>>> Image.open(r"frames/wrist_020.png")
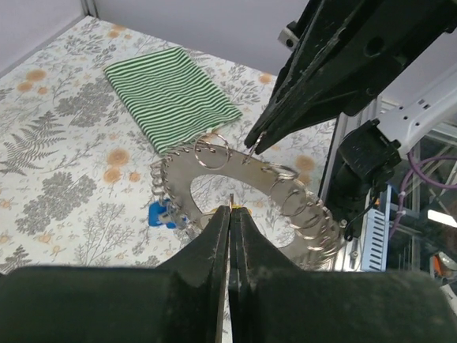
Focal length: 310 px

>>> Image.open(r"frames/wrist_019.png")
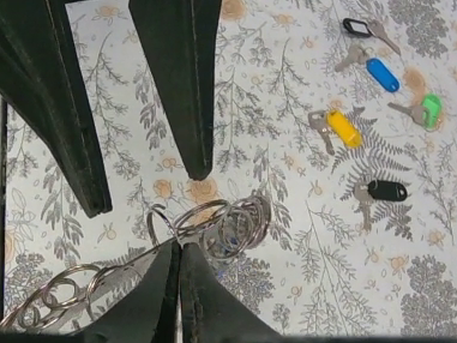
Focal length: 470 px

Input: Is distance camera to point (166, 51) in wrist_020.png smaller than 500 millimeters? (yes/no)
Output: No
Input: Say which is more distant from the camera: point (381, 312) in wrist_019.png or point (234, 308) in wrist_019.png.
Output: Point (381, 312) in wrist_019.png
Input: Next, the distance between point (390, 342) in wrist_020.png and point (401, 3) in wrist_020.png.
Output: Around 159 millimeters
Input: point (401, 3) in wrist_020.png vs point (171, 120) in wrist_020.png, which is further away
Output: Point (171, 120) in wrist_020.png
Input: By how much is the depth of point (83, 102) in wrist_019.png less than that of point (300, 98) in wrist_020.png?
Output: 37 millimeters
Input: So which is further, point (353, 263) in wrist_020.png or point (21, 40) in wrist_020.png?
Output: Point (21, 40) in wrist_020.png
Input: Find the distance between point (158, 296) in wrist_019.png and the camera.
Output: Around 96 millimeters
